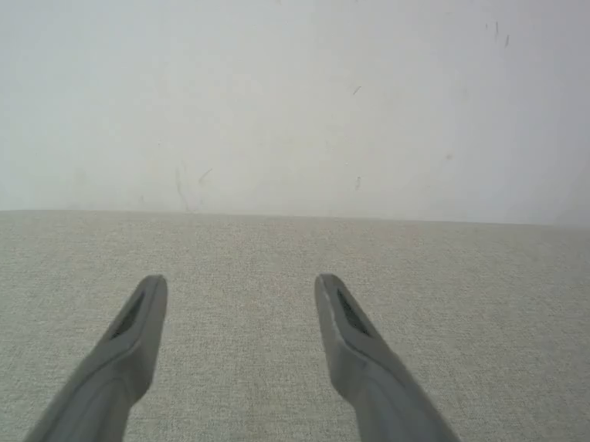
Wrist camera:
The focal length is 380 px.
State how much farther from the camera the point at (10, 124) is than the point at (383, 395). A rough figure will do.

Something like 43 cm.

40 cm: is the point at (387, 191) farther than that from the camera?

yes

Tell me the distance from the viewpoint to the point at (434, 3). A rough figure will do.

The point at (434, 3) sits about 48 cm away.

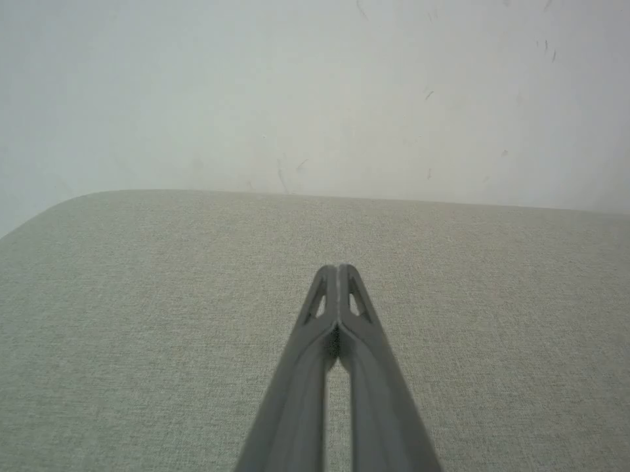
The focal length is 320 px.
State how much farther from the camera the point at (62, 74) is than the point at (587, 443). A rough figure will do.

Something like 37 cm.

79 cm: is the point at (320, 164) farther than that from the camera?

no

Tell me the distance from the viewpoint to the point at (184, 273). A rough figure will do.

The point at (184, 273) sits about 29 cm away.

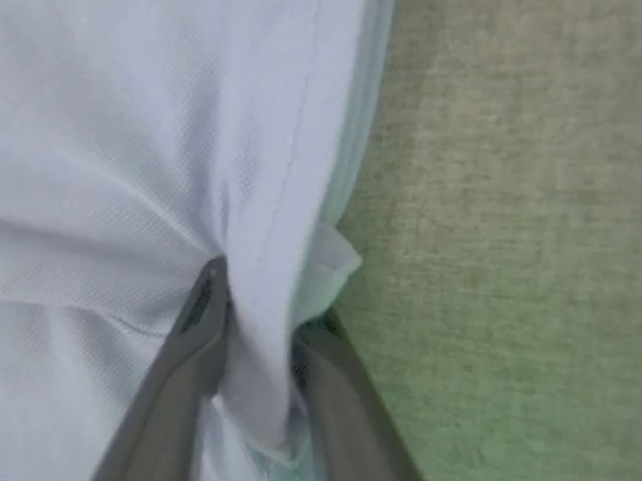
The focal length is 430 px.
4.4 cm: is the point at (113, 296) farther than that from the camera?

yes

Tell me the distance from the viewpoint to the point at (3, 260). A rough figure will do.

The point at (3, 260) sits about 10 cm away.

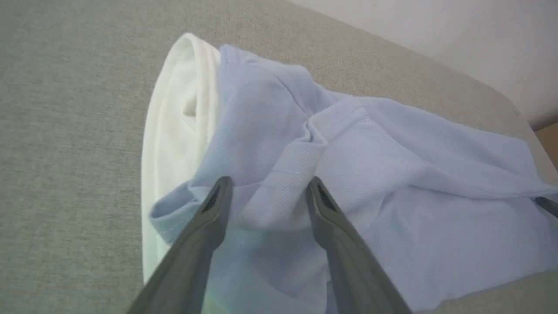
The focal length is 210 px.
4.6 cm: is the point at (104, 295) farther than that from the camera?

yes

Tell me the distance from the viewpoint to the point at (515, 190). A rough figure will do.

The point at (515, 190) sits about 23 cm away.

